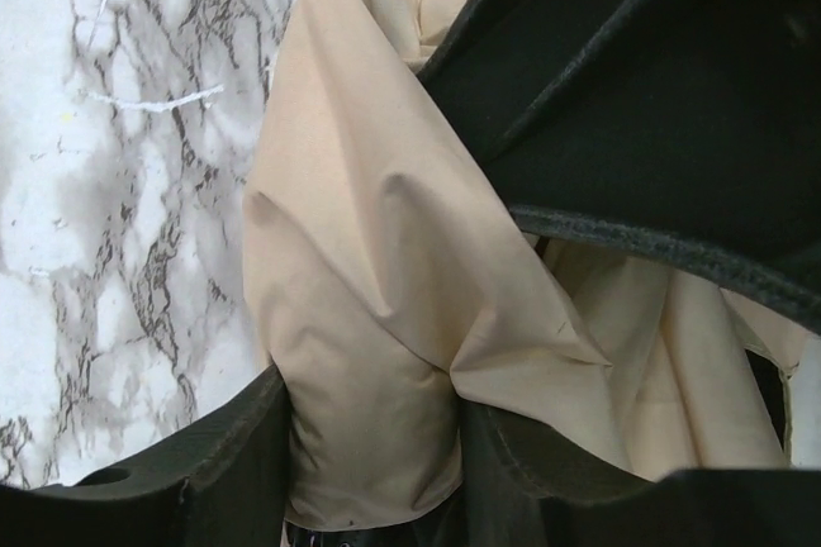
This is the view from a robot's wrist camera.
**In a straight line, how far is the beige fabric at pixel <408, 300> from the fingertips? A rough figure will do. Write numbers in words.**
two inches

